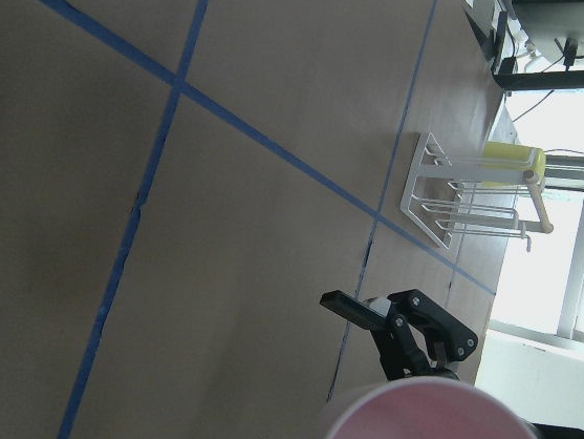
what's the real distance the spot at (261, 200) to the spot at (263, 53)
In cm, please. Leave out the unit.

13.9

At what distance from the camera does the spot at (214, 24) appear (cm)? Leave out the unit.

40.8

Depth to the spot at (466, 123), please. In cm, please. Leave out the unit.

94.0

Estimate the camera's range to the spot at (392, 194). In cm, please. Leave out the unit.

72.8

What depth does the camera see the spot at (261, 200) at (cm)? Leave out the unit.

48.7

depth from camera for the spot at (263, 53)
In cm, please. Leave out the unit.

46.1

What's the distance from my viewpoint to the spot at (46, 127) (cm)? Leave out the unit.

30.7

